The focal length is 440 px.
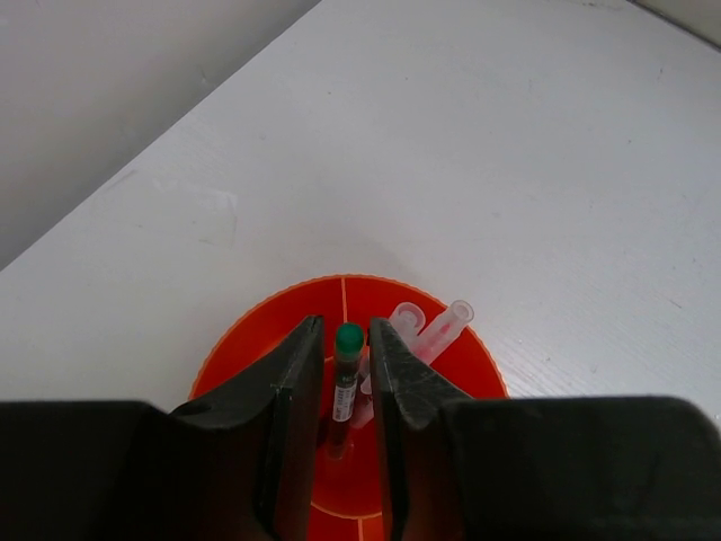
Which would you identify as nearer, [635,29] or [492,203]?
[492,203]

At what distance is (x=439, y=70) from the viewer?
0.387 meters

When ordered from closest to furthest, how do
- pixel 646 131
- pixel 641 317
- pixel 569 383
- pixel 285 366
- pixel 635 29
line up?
pixel 285 366 → pixel 569 383 → pixel 641 317 → pixel 646 131 → pixel 635 29

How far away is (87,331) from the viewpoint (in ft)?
0.945

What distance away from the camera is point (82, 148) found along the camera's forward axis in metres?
0.333

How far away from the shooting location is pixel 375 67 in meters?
0.383

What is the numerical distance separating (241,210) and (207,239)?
0.033 meters

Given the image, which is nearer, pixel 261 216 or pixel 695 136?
pixel 261 216

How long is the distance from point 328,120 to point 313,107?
1.7 cm

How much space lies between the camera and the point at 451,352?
0.223m

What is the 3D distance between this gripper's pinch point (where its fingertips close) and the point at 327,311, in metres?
0.071

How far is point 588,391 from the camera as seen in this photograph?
0.984 feet

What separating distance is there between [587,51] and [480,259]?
0.813ft

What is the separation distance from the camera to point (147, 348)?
0.287 metres

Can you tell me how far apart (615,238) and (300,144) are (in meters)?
0.259

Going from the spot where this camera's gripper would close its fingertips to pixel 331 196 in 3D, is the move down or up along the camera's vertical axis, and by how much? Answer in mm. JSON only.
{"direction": "up", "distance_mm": 77}

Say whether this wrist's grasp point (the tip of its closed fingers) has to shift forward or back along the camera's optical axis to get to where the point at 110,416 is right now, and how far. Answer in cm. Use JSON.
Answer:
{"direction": "back", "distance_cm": 11.6}

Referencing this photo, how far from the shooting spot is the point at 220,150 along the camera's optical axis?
0.342 meters

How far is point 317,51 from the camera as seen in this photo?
38.4 centimetres

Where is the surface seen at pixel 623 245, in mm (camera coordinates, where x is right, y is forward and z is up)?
(203, 341, 25)

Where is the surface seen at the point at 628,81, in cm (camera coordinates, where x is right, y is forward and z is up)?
(24.3, 40.0, 17.9)

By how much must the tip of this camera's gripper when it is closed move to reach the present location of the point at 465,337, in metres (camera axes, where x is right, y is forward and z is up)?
(0.056, 0.065, -0.013)

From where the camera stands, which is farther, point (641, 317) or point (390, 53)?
point (390, 53)

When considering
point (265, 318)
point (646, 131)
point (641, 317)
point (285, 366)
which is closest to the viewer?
point (285, 366)

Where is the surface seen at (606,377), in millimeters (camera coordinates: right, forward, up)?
(169, 304, -70)

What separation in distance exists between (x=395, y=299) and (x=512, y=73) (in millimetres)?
284

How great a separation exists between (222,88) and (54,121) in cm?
12.4
